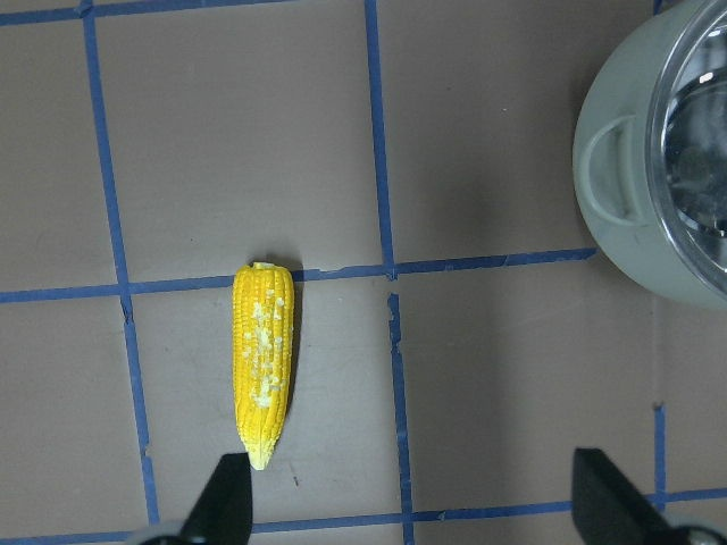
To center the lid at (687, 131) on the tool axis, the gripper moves 23.8 cm to the right and 14.1 cm up.
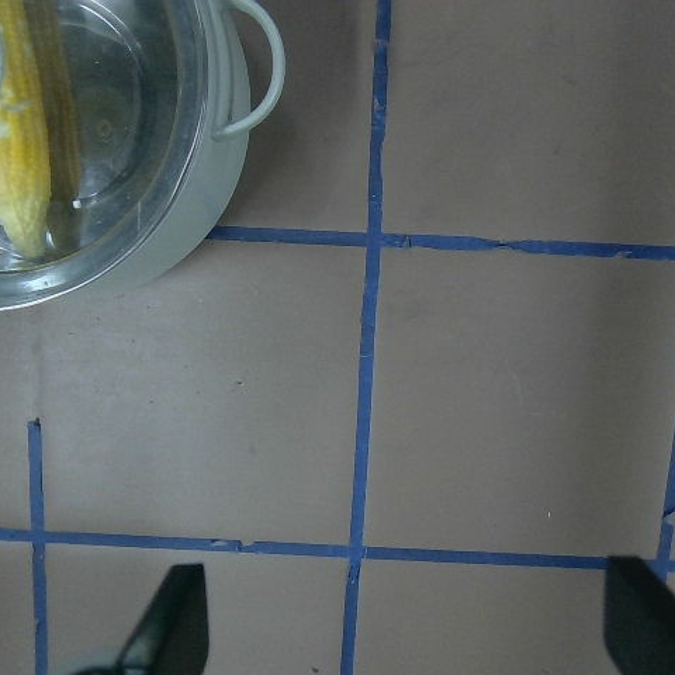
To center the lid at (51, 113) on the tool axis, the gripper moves 19.9 cm to the left and 16.8 cm up.
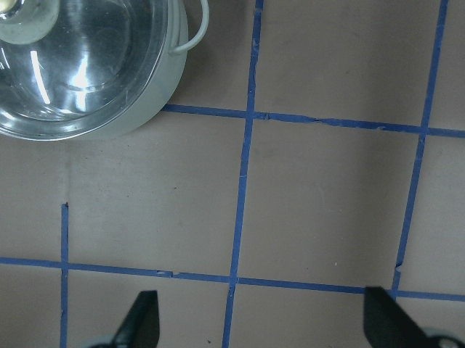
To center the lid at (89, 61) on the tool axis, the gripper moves 18.6 cm to the left and 16.4 cm up.
